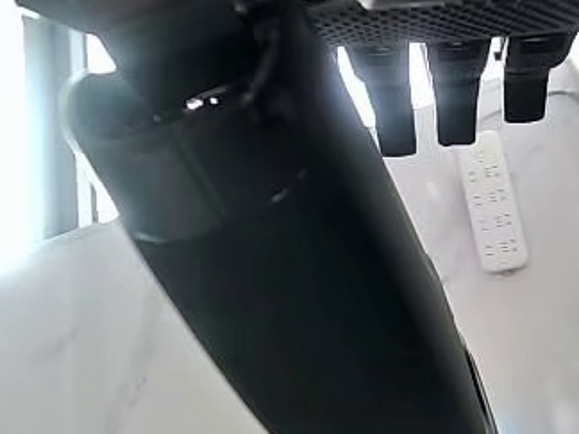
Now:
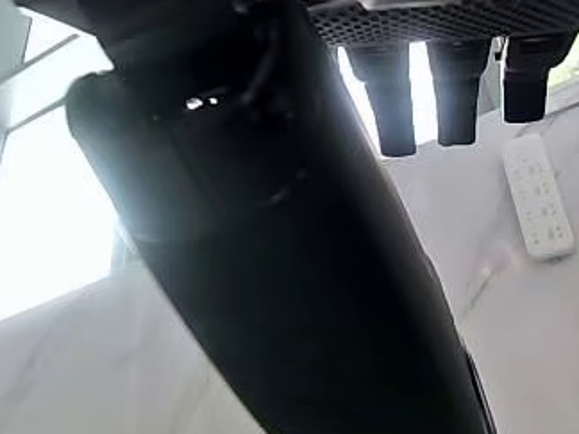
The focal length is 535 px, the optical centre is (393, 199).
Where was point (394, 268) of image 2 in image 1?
on the gripper
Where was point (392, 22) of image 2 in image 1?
on the gripper
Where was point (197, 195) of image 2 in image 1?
on the gripper
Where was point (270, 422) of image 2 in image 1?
on the gripper
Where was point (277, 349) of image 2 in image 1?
on the gripper
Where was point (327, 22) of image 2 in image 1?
on the gripper
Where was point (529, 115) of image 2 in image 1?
on the gripper
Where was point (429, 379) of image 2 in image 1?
on the gripper
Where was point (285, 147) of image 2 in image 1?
on the gripper
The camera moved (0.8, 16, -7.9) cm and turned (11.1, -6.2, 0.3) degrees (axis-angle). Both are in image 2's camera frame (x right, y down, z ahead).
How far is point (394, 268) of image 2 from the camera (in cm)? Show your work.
In image 1: it moves with the camera, so can't triangulate
Depth: about 6.8 cm
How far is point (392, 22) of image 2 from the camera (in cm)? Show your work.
In image 1: it moves with the camera, so can't triangulate
Depth: about 8.8 cm
